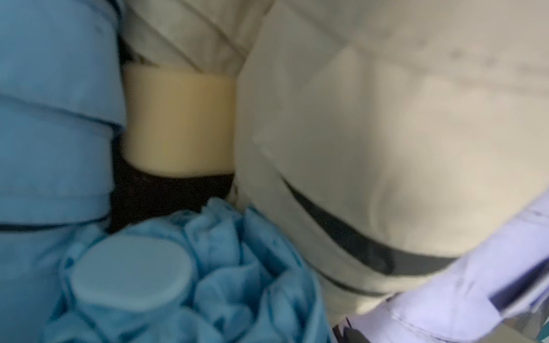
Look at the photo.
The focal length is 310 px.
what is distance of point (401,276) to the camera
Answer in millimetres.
Around 73 millimetres

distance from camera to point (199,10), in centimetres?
Around 6.0 centimetres

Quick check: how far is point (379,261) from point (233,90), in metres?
Around 0.046 metres

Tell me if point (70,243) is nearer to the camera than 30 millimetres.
No

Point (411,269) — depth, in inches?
Around 2.8 inches

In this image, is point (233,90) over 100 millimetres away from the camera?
No

